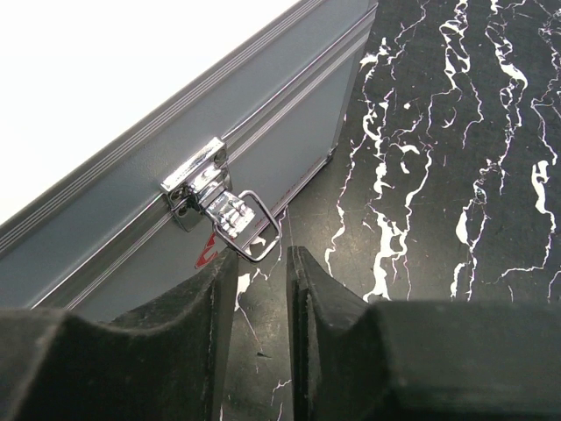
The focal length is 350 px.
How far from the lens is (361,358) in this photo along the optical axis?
0.044 metres

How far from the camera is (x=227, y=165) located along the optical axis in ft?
0.487

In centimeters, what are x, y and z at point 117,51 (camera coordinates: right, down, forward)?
(-4.9, -4.8, 10.1)

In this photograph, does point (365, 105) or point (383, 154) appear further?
point (365, 105)

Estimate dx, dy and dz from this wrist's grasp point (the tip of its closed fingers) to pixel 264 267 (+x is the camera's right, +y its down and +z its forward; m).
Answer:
(-0.004, 0.021, 0.091)

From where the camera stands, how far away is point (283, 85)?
0.147 meters

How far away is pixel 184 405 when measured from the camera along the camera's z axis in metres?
0.066

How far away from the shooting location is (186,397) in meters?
0.066

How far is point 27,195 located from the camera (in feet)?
0.268

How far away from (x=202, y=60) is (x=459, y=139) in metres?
0.260

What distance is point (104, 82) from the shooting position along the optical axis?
0.096 m

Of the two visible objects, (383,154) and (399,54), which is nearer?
(383,154)

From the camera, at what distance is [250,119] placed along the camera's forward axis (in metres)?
0.141

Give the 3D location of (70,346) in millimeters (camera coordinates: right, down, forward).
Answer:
(-19, 12, 31)

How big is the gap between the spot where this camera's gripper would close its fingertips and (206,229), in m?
0.035

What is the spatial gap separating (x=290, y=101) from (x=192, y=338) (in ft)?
0.411

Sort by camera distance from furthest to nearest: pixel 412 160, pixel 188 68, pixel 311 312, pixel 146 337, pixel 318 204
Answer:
pixel 412 160, pixel 318 204, pixel 188 68, pixel 311 312, pixel 146 337

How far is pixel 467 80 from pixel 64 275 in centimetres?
35.9

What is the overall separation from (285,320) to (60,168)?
0.172 metres

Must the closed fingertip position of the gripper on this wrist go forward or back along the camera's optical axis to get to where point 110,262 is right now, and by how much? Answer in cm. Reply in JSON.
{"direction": "back", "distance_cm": 2.9}

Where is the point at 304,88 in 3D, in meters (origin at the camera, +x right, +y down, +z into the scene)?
(0.011, -0.060, 0.164)

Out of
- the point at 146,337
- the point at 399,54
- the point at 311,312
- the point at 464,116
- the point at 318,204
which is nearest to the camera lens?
the point at 146,337

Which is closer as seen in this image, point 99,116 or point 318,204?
point 99,116

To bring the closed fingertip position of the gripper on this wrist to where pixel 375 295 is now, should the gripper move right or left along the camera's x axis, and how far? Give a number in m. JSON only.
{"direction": "right", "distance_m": 0.072}

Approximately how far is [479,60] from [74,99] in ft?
1.218

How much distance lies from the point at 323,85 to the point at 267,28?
0.067m

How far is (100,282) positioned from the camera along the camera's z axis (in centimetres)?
12.3
